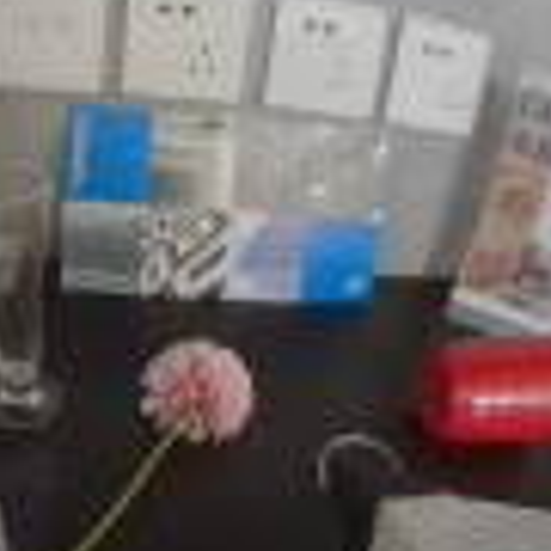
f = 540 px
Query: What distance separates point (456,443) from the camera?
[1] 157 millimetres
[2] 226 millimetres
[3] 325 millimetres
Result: [3]
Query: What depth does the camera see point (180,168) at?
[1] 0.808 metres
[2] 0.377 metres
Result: [2]
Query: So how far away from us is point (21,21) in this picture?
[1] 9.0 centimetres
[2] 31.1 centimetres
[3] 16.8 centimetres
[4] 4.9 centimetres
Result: [2]
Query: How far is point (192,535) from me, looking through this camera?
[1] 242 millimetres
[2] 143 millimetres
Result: [1]
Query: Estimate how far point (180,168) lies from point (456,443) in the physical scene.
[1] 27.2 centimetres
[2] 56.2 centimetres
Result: [1]
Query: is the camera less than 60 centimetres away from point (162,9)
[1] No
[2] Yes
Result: [2]
